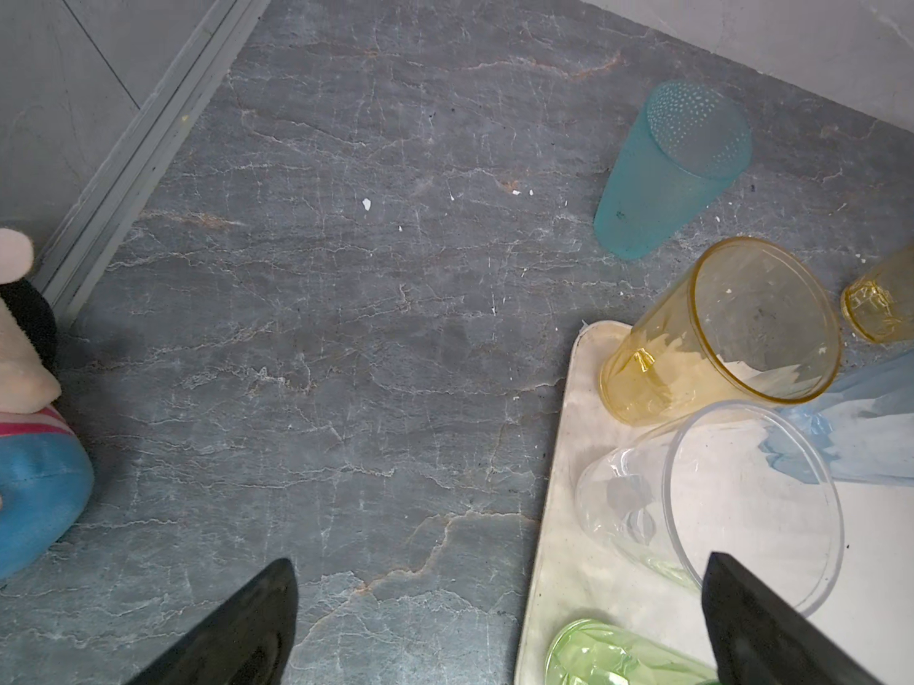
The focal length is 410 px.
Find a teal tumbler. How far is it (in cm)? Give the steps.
Location: (685, 152)
Endpoints: (620, 150), (714, 198)
Size in pixels = √((714 − 620)² + (198 − 150)²) = 106 px
True size ≈ 7.1 cm
Depth = focal length × true size / size in pixels = 410 × 7.1 / 106 = 27.5 cm
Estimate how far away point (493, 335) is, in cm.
32.7
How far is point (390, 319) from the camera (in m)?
0.315
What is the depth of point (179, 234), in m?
0.305
